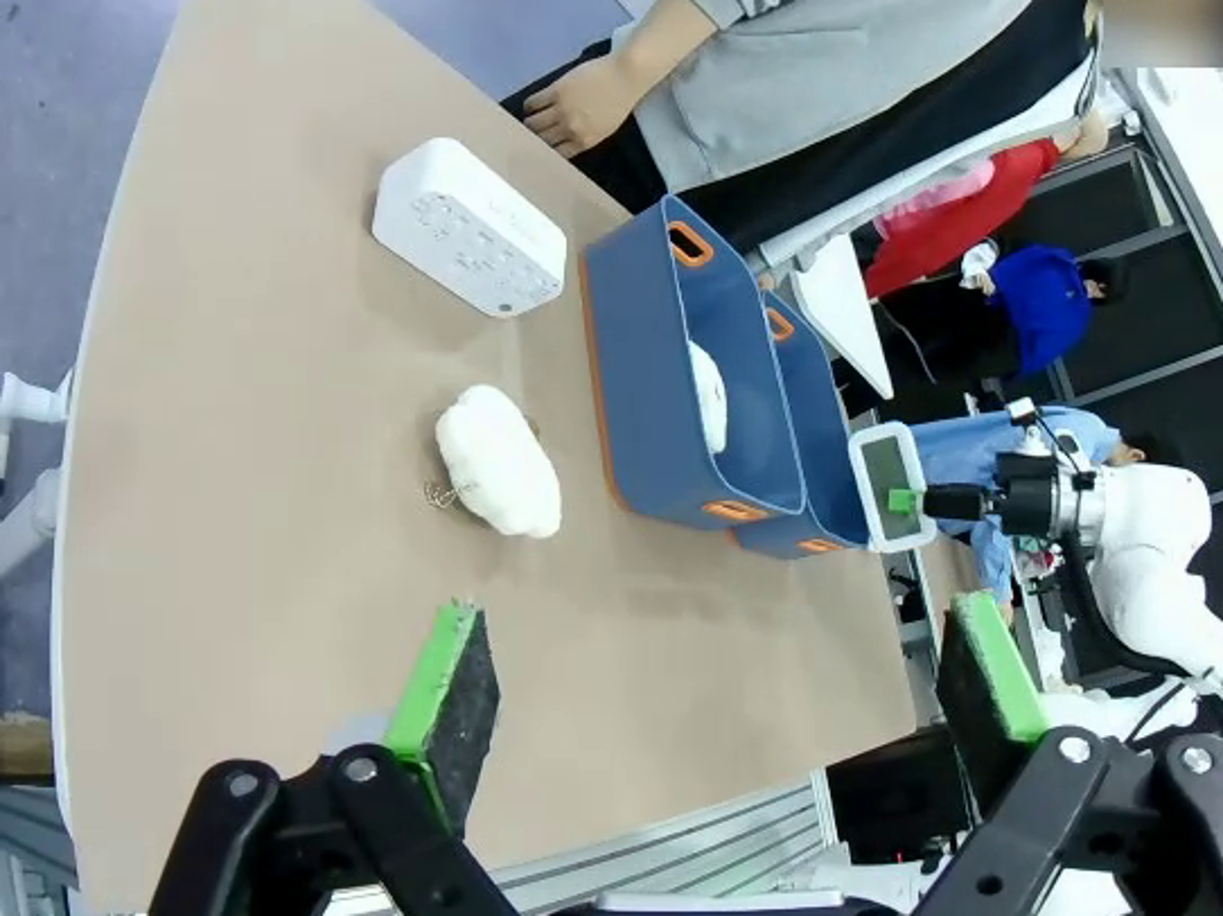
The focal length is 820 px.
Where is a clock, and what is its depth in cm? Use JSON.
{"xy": [468, 226], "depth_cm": 48.1}
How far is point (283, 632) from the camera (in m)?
0.339
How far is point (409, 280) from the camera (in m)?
0.504
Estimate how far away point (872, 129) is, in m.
0.894
